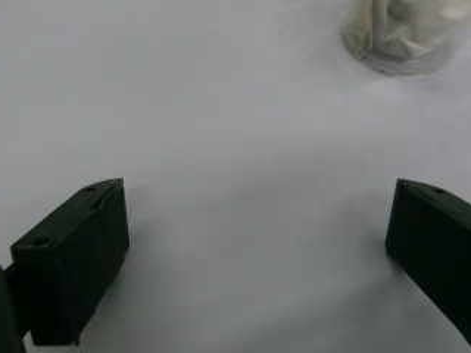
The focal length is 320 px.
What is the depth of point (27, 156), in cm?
12.3
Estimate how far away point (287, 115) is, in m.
0.13
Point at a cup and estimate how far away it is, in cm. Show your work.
Pixel: (418, 33)
Edges: (342, 37), (465, 37)
Size in pixels = 465 - 342 = 123 px
Physical size ≈ 5.3 cm
Distance = focal length · physical size / size in pixels = 320 · 5.3 / 123 = 13.8 cm
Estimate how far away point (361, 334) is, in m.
0.09
